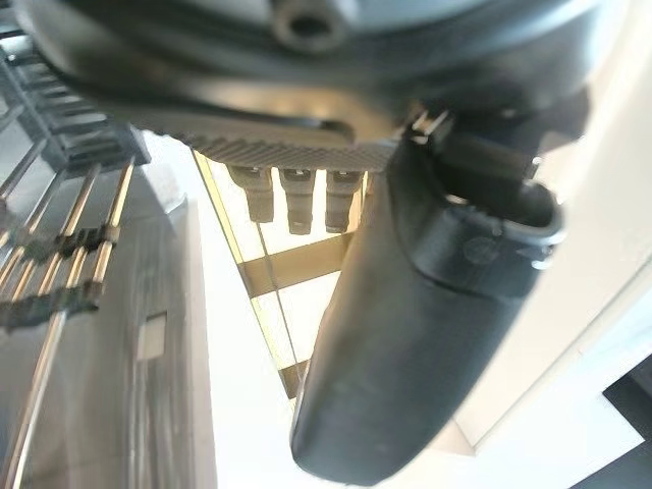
Prompt: Report the depth value at point [327, 139].
1: 6 cm
2: 8 cm
3: 16 cm
4: 12 cm
Response: 1

Prompt: Distance of point [532, 53] from the lens?
1: 5 cm
2: 3 cm
Response: 1

Prompt: What is the distance between the camera and point [428, 32]?
1: 4 cm
2: 8 cm
3: 2 cm
Response: 1

Prompt: How far from the camera would you say point [258, 97] is?
1: 1 cm
2: 3 cm
3: 5 cm
4: 2 cm
Response: 3

Prompt: What's the camera's distance to point [288, 74]?
1: 1 cm
2: 5 cm
3: 3 cm
Response: 2

Prompt: what is distance of point [436, 275] to the camera
No need to be exact.
Response: 5 cm

Prompt: Could you estimate how far point [291, 113] is from the camera?
1: 5 cm
2: 3 cm
Response: 1

